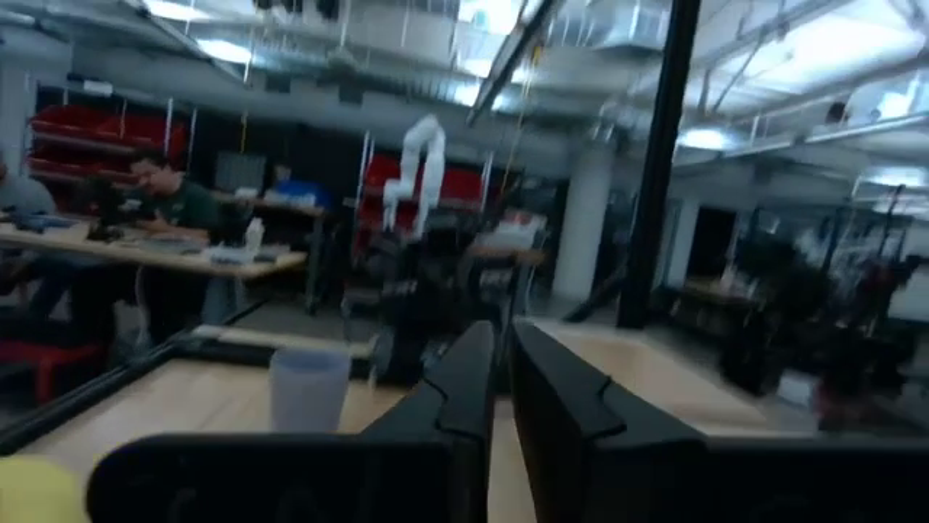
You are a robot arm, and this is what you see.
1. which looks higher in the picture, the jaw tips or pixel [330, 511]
The jaw tips
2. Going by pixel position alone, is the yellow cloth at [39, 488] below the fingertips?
Yes
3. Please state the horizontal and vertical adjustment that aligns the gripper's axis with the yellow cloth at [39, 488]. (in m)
Left 0.292 m, then down 0.186 m
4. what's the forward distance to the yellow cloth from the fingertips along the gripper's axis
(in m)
About 0.141 m
